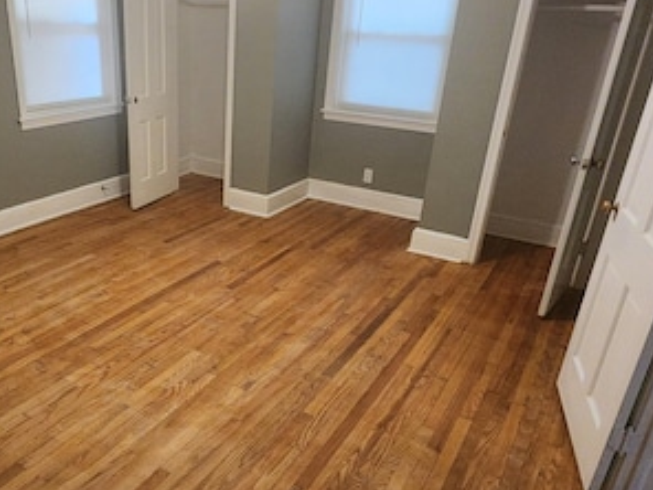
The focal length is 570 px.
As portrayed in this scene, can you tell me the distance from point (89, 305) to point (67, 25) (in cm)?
211

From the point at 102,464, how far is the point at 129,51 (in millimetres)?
3148

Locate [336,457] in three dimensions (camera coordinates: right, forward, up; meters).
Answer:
(0.02, 2.06, -0.77)

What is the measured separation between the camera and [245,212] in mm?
4544

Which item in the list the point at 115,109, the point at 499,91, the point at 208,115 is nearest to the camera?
the point at 499,91

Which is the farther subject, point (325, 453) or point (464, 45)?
point (464, 45)

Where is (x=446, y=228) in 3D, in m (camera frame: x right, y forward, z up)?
(0.75, 4.00, 0.10)

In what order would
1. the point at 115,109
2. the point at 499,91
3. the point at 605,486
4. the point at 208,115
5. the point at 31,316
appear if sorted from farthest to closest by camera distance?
the point at 208,115
the point at 115,109
the point at 499,91
the point at 31,316
the point at 605,486

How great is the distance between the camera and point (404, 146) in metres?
4.63

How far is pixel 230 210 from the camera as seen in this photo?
4560mm

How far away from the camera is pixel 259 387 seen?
2.40 m

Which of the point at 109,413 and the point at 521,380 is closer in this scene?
the point at 109,413

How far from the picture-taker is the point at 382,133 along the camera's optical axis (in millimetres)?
4675

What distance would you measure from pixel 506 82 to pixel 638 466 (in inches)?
86.7

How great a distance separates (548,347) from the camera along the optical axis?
3035 millimetres

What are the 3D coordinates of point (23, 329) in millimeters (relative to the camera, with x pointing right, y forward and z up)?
(-1484, 2563, -413)

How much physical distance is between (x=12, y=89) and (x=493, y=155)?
119 inches

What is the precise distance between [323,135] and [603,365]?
3.16m

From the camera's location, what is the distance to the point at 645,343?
1.86 meters

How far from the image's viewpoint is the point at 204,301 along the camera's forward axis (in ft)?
10.1

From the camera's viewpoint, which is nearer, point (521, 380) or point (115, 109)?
point (521, 380)

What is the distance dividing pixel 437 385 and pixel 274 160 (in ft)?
7.89

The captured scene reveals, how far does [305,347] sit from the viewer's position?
2754mm
